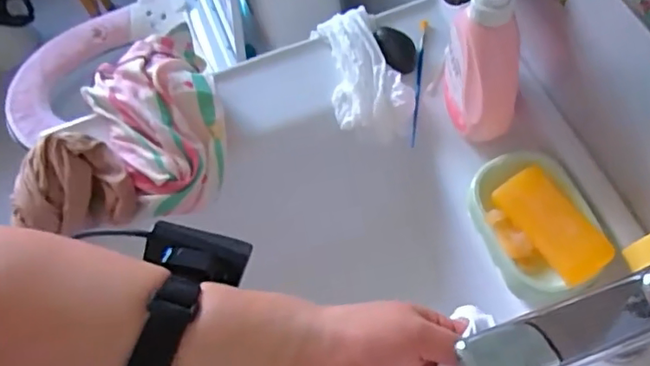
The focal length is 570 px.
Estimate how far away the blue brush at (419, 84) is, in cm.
61.6
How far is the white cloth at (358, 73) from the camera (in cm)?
61.4
